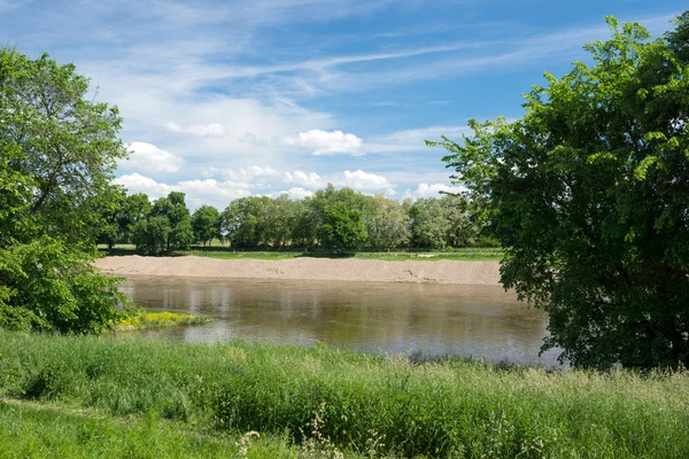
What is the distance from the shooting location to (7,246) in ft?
55.7

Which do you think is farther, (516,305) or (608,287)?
(516,305)

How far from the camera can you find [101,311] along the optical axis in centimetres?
1948

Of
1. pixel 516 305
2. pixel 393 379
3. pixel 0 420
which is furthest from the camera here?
pixel 516 305

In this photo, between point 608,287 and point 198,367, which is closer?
point 198,367

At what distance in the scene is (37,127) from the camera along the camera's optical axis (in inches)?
758

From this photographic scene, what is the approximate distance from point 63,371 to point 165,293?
40667 mm

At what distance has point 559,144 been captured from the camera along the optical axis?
15.7 m

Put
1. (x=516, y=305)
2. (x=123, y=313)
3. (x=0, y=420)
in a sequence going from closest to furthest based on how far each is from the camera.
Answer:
(x=0, y=420) → (x=123, y=313) → (x=516, y=305)

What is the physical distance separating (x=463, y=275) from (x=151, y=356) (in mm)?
51186

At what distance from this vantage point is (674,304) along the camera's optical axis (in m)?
14.2

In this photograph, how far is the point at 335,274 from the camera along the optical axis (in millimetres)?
67875

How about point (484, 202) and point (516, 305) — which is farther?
point (516, 305)

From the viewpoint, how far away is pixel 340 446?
801cm

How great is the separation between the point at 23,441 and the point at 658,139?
13.8m

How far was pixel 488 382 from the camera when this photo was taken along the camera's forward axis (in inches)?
366

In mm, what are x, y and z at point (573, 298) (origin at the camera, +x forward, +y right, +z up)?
(15133, 6445, -1954)

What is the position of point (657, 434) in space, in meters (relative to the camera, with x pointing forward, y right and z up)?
(6.90, 4.01, -2.63)

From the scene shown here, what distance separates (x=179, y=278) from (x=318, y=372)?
209 ft

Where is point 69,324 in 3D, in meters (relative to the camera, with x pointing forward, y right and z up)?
(19.02, -9.72, -3.35)

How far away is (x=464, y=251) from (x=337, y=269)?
21022mm

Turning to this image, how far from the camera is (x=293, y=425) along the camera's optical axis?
862 centimetres

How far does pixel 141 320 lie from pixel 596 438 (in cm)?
2771
